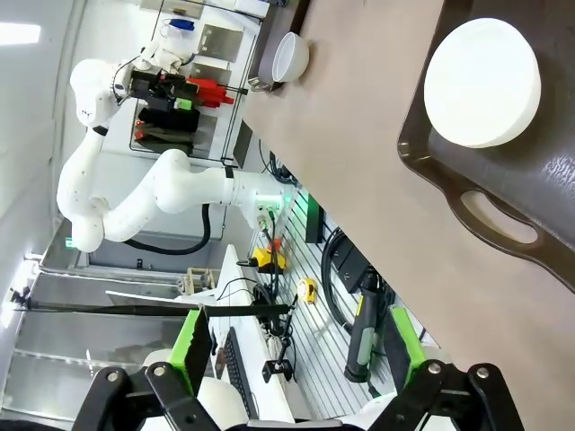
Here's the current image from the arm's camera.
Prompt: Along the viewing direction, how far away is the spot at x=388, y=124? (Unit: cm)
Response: 39.3 centimetres.

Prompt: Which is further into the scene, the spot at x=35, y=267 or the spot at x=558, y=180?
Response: The spot at x=35, y=267.

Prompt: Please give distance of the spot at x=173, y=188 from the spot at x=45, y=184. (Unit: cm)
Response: 419.2 centimetres.

